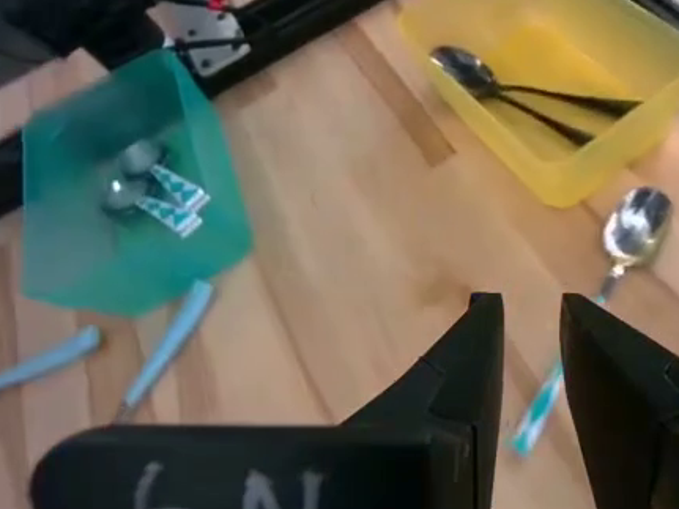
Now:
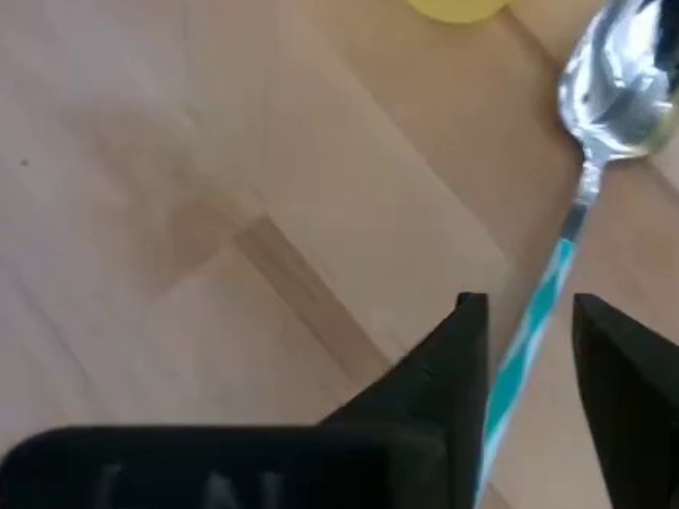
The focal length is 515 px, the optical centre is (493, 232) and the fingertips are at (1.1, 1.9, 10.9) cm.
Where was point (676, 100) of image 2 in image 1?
[658, 236]
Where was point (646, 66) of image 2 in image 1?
[638, 221]
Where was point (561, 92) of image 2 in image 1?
[603, 233]
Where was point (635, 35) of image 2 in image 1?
[633, 208]
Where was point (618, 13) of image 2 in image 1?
[628, 199]
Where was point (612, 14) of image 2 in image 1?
[625, 199]
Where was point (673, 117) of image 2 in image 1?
[656, 244]
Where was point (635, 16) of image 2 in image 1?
[635, 200]
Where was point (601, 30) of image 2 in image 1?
[620, 206]
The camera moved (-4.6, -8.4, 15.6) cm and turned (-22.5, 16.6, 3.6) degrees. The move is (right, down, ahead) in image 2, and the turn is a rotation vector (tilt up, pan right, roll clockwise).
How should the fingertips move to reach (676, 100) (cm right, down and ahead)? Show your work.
Same point in image 1: (658, 236)
Lens distortion: small
Corrected for the turn = (658, 236) rotated by (22.5, -16.6, -3.6) degrees = (502, 21)
Disparity in x = 502 − 676 = -174 px
Pixels from centre = 502 − 493 = 9 px
Depth = (focal length × move right − pixels from centre × move ahead) ÷ disparity = (515 × (-4.6) − 9 × 15.6) ÷ (-174) = (-2369 − 140.4) ÷ (-174) = -2509.4 ÷ (-174) = 14.4 cm
Right of the camera = (x − centre x) × depth ÷ focal length = (676 − 493) × 14.4 ÷ 515 = 5.1 cm
Down from the camera = (y − centre y) × depth ÷ focal length = (100 − 232) × 14.4 ÷ 515 = -3.7 cm
From the fingertips = (right, down, depth) − fingertips = (5.1, -3.7, 14.4) − (1.1, 1.9, 10.9) = (4.0, -5.6, 3.5) cm
Would the fingertips close on that exact spot? no
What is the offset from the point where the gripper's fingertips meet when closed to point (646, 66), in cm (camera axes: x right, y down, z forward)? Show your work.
Same point in image 1: (638, 221)
Lens distortion: small
Corrected for the turn = (638, 221) rotated by (22.5, -16.6, -3.6) degrees = (482, 4)
Disparity in x = 482 − 646 = -164 px
Pixels from centre = 482 − 493 = -11 px
Depth = (focal length × move right − pixels from centre × move ahead) ÷ disparity = (515 × (-4.6) − (-11) × 15.6) ÷ (-164) = (-2369 − (-171.6)) ÷ (-164) = -2197.4 ÷ (-164) = 13.4 cm
Right of the camera = (x − centre x) × depth ÷ focal length = (646 − 493) × 13.4 ÷ 515 = 4.0 cm
Down from the camera = (y − centre y) × depth ÷ focal length = (66 − 232) × 13.4 ÷ 515 = -4.3 cm
From the fingertips = (right, down, depth) − fingertips = (4.0, -4.3, 13.4) − (1.1, 1.9, 10.9) = (2.9, -6.2, 2.5) cm
Would the fingertips close on that exact spot? no
